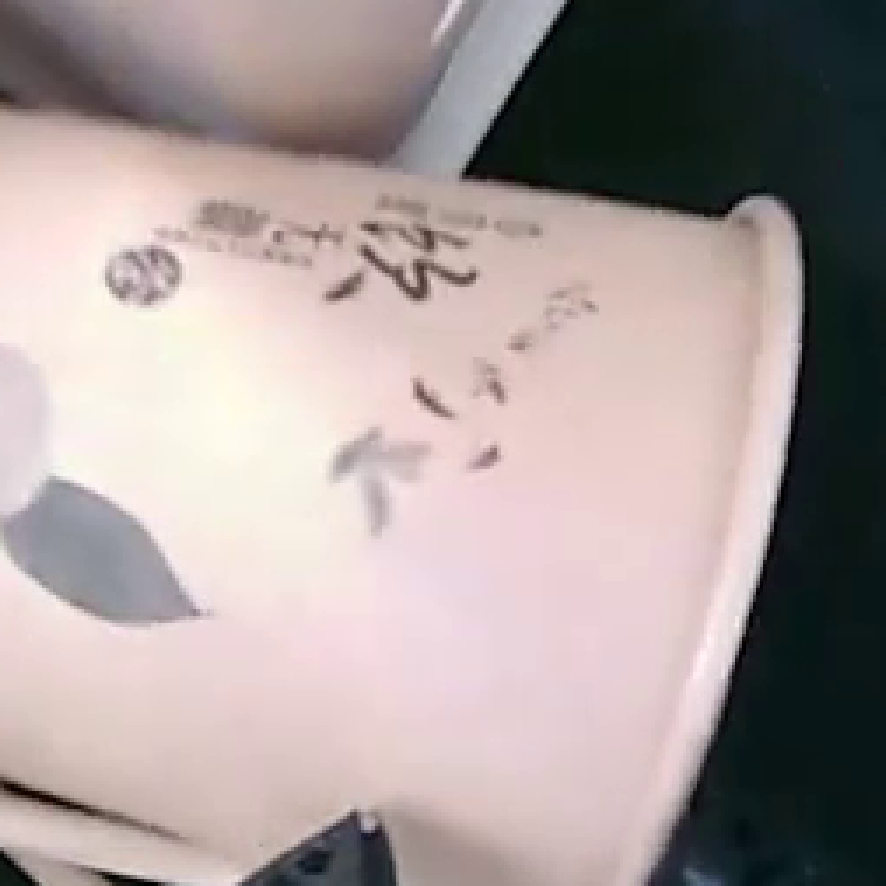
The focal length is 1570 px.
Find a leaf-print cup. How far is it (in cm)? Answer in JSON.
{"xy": [197, 509], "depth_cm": 13.0}
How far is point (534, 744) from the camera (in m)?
0.132
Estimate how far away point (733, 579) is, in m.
0.127
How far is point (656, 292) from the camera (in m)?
0.135
